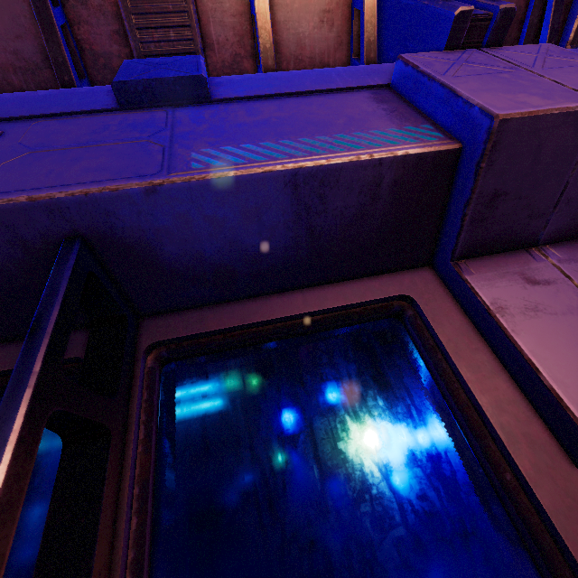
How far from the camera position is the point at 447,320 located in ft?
4.11

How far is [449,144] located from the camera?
1124 mm

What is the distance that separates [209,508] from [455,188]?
153cm

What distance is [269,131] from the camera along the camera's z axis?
120 centimetres

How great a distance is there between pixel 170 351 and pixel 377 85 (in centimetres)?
167

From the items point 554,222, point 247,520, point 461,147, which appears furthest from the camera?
point 554,222

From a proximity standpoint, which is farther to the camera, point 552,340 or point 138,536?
point 552,340

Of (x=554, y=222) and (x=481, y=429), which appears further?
(x=554, y=222)

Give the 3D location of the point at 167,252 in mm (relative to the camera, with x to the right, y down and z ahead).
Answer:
(-472, -142, 1122)

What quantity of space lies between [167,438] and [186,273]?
0.66 m

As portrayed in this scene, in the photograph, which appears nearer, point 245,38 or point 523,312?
point 523,312

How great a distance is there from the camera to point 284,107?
1.36 m

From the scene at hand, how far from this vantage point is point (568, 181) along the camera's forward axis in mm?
1183

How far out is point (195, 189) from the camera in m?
1.01

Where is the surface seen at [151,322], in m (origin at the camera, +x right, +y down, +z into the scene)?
(-0.60, 0.15, 1.25)

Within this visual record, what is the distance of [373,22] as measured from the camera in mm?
1801

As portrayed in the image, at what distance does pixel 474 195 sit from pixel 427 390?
0.82 meters

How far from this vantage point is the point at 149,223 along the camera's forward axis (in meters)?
1.05

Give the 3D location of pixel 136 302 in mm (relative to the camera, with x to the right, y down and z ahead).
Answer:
(-643, 59, 1222)

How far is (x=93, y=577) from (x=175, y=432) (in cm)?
45

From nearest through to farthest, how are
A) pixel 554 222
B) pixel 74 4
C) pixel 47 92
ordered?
pixel 554 222 < pixel 47 92 < pixel 74 4

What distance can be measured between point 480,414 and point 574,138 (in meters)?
1.08

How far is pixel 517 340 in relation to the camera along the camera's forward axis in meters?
1.06
